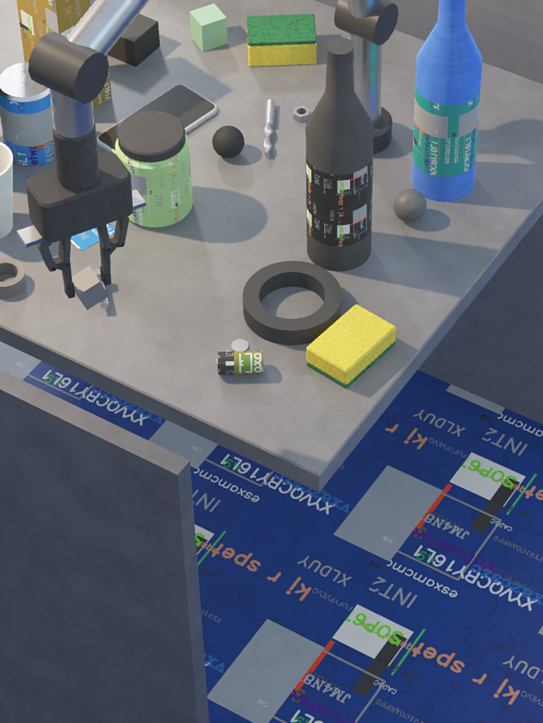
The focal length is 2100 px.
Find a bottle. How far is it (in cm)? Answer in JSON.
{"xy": [339, 169], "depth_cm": 233.7}
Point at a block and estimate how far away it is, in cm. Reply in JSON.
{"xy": [88, 288], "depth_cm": 219.3}
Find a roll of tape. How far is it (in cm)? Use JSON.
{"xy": [285, 279], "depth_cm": 242.7}
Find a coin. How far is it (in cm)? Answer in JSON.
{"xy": [240, 345], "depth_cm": 237.0}
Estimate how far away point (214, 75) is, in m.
2.705
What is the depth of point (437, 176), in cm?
250.3
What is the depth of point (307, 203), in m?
2.413
